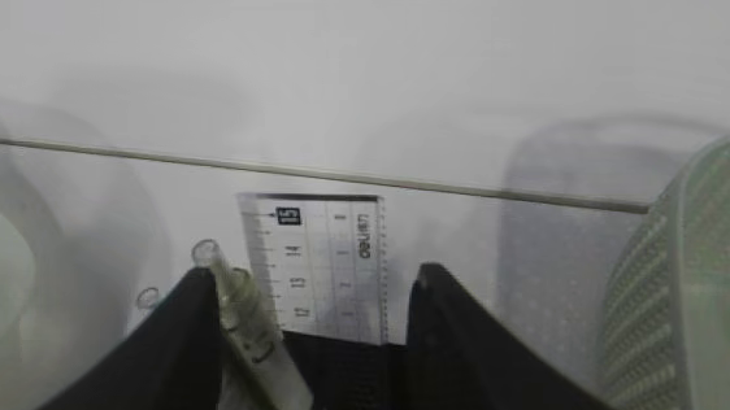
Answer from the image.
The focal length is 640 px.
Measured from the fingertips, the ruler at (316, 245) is 1 centimeter away.
